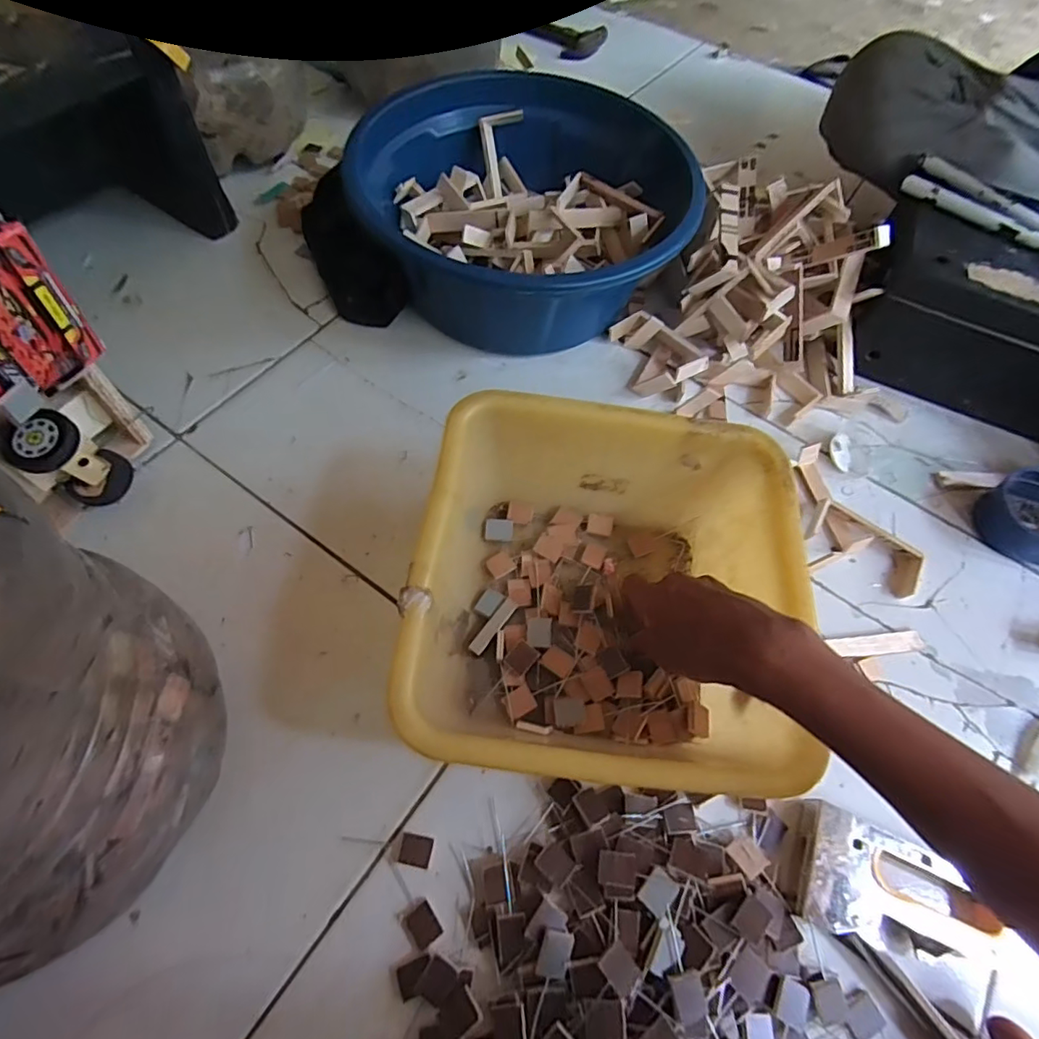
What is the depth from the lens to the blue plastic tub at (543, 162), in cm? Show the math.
Edges: (345, 200), (707, 200)
Real size across the view ≈ 40.0 cm
Apparent size = 707 − 345 = 362 px
Focal length ≈ 550 px
Distance = focal length × real size ÷ apparent size = 550 × 40.0 ÷ 362 = 60.8 cm
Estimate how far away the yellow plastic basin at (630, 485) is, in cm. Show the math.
Edges: (399, 596), (814, 593)
Real size across the view ≈ 32.2 cm
Apparent size = √((814 − 399)² + (596 − 593)²) = 415 px
Distance = focal length × real size ÷ apparent size = 550 × 32.2 ÷ 415 = 42.7 cm
